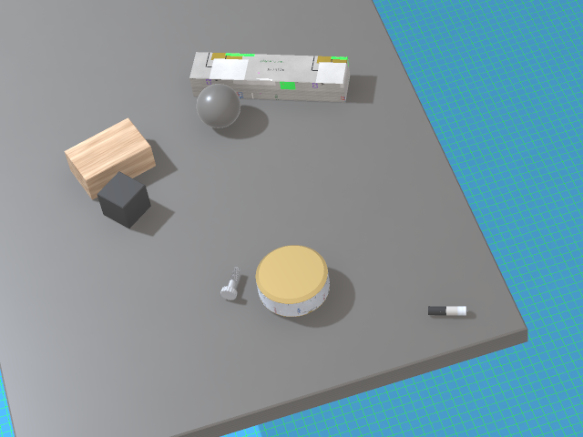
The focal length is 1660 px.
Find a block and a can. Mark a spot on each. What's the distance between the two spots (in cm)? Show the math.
Block: pixel (109, 157), depth ≈ 207.1 cm
Can: pixel (292, 280), depth ≈ 192.8 cm
Difference across the image ≈ 27.3 cm
Depth difference = 207.1 − 192.8 = 14.3 cm
Distance = √(difference across the image² + depth difference²) = √(27.3² + 14.3²) = 30.8 cm
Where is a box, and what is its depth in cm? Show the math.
Location: (273, 76)
Edge pixels: (190, 74), (349, 79)
Size in pixels = √((349 − 190)² + (79 − 74)²) = 159 px
True size ≈ 20.5 cm
Distance = focal length × true size ÷ size in pixels = 1660 × 20.5 ÷ 159 = 214.0 cm
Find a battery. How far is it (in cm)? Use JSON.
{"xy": [447, 310], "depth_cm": 191.0}
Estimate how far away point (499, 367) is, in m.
2.84
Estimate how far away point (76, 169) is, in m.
2.08
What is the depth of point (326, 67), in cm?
212.9
